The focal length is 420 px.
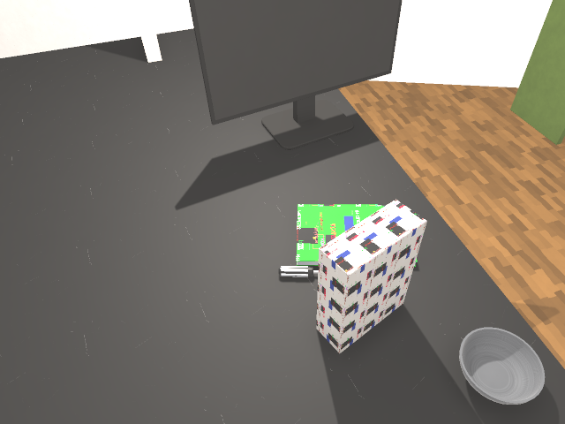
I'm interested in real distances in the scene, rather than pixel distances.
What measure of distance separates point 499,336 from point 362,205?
36.7cm

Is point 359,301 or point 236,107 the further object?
point 236,107

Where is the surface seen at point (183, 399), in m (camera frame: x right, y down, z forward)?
(-0.153, 0.290, 0.652)

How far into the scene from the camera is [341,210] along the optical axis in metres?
0.908

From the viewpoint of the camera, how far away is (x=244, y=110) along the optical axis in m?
1.048

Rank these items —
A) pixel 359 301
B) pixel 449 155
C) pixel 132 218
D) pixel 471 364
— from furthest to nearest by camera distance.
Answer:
pixel 449 155 → pixel 132 218 → pixel 471 364 → pixel 359 301

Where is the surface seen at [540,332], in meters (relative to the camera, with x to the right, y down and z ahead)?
(1.039, 0.485, 1.698)

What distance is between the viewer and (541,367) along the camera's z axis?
24.47 inches

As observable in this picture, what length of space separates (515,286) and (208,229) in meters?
1.543

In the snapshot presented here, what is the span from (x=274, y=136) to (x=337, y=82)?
0.724 feet

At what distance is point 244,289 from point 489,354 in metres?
0.427

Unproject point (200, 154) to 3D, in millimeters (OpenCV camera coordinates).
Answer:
(-212, -150, 1096)

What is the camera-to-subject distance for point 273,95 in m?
1.057

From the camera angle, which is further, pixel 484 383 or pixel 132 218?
pixel 132 218

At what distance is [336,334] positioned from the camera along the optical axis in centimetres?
66.6

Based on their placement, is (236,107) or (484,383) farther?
(236,107)

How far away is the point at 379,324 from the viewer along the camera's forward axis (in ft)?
2.393

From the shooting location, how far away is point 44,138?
1177 mm

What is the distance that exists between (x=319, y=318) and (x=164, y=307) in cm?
28.5

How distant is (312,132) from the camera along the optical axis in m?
1.129

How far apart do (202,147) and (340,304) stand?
0.665 meters

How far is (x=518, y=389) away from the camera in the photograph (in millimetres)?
633

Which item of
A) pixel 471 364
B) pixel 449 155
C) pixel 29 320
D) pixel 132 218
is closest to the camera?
pixel 471 364
